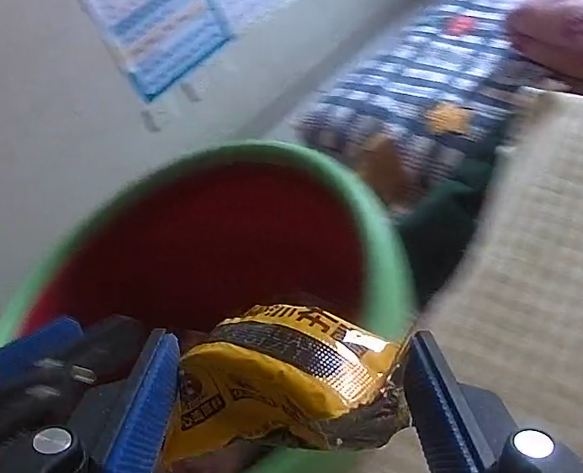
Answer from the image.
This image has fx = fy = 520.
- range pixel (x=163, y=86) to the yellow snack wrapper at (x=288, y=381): 1583 millimetres
